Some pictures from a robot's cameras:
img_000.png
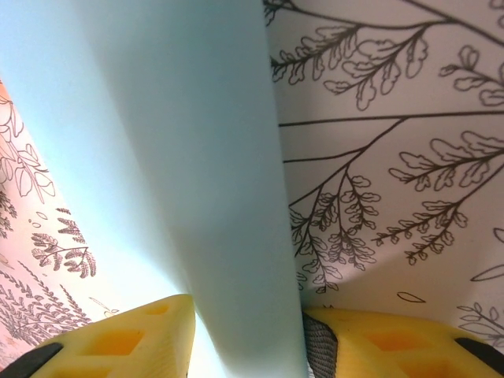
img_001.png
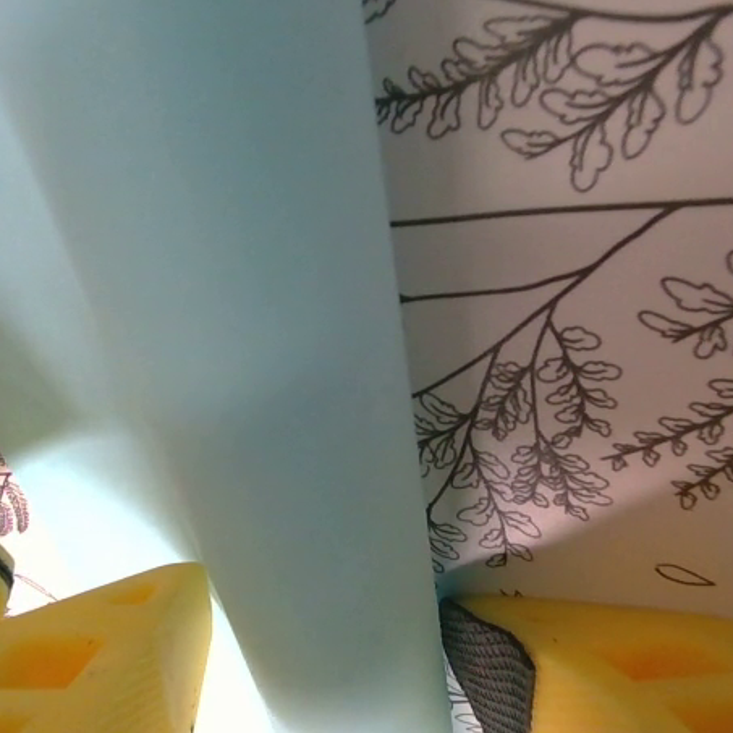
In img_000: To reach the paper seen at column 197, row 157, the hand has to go left.
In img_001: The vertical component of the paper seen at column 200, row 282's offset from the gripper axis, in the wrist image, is 5 centimetres up.
